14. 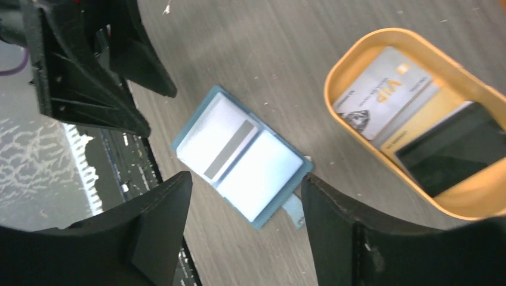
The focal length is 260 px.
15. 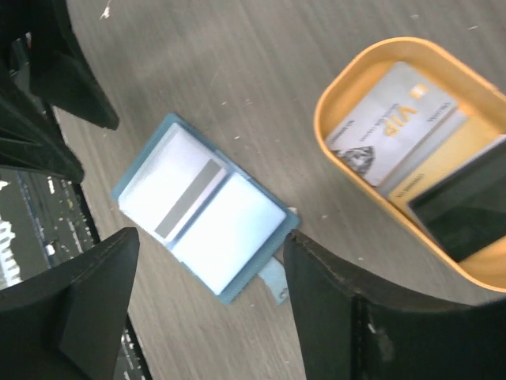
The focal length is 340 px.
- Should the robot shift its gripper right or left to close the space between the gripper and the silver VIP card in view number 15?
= right
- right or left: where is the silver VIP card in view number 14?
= right
